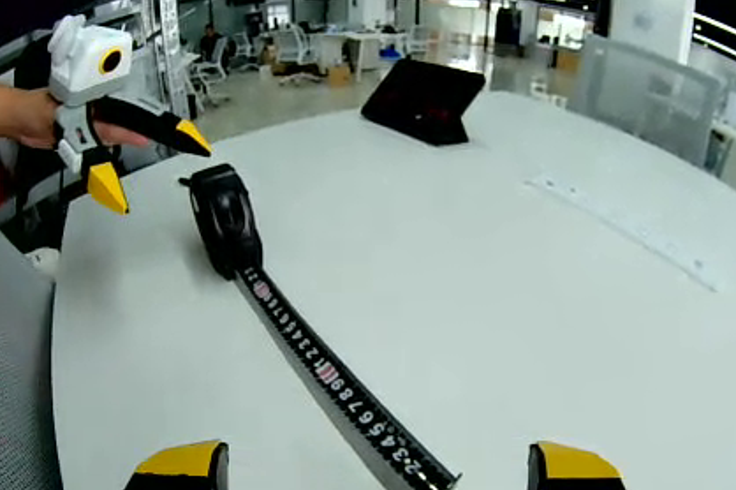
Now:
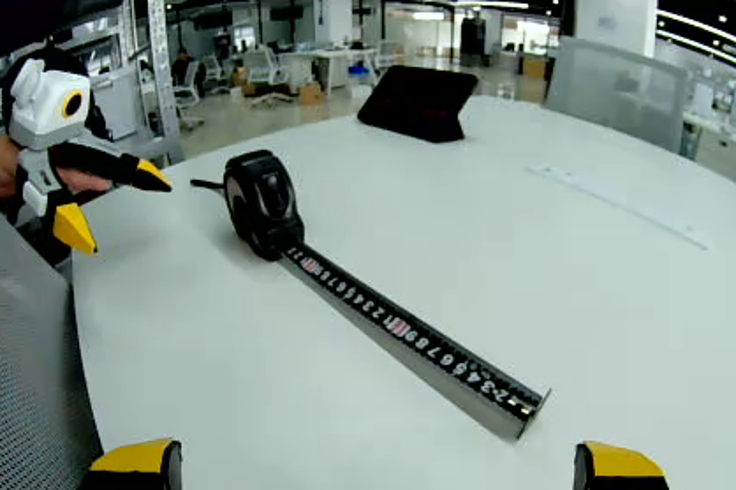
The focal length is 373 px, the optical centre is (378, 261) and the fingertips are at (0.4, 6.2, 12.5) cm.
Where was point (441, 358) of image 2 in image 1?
[360, 414]
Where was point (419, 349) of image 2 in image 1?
[341, 401]
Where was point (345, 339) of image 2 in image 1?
[280, 375]
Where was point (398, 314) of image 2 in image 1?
[330, 358]
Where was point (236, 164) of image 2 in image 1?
[197, 180]
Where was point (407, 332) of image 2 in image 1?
[334, 379]
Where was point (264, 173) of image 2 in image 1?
[221, 192]
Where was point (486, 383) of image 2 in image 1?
[400, 450]
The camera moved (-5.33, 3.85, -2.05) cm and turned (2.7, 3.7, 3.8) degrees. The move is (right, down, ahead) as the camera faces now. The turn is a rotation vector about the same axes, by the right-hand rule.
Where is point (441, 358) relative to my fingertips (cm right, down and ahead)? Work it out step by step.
Match in image 1: (360, 414)
Lens distortion: small
Without the rotation = (360, 414) rotated by (-2.7, -3.7, -3.8) degrees = (346, 437)
Disparity in x = 346 - 441 = -95 px
Pixels from centre = 346 - 378 = -32 px
Depth = (focal length * move right - pixels from centre * move ahead) / disparity = (373 * (-5.33) - (-32) * (-2.05)) / (-95) = (-1988.09 - 65.6) / (-95) = -2053.69 / (-95) = 21.6 cm
Right of the camera: about 3.7 cm
Down from the camera: about 5.8 cm
From the fingertips = (right, down, depth) - fingertips = (3.7, 5.8, 21.6) - (0.4, 6.2, 12.5) = (3.3, -0.4, 9.1) cm
Between the fingers? no
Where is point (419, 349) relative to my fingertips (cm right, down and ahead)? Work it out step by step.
Match in image 1: (341, 401)
Lens distortion: small
Without the rotation = (341, 401) rotated by (-2.7, -3.7, -3.8) degrees = (326, 426)
Disparity in x = 326 - 419 = -93 px
Pixels from centre = 326 - 378 = -52 px
Depth = (focal length * move right - pixels from centre * move ahead) / disparity = (373 * (-5.33) - (-52) * (-2.05)) / (-93) = (-1988.09 - 106.6) / (-93) = -2094.69 / (-93) = 22.5 cm
Right of the camera: about 2.6 cm
Down from the camera: about 5.5 cm
From the fingertips = (right, down, depth) - fingertips = (2.6, 5.5, 22.5) - (0.4, 6.2, 12.5) = (2.2, -0.7, 10.0) cm
Between the fingers? no
